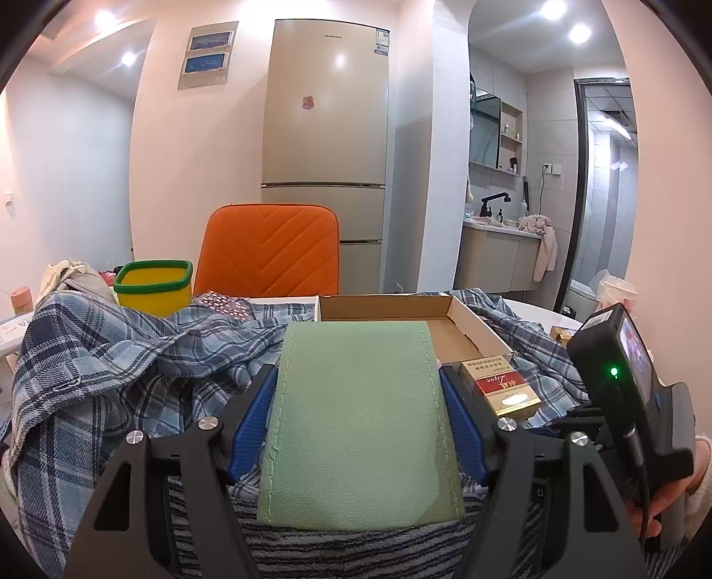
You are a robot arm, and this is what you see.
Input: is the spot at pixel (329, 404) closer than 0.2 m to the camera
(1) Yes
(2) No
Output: 1
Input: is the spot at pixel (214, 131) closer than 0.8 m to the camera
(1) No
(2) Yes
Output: 1
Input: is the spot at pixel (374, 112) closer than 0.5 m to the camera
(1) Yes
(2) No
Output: 2
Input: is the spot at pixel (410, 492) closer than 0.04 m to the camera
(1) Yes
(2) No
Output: 2
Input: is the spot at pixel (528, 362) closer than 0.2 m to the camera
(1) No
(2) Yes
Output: 1
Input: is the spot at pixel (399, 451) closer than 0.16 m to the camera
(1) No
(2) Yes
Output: 2
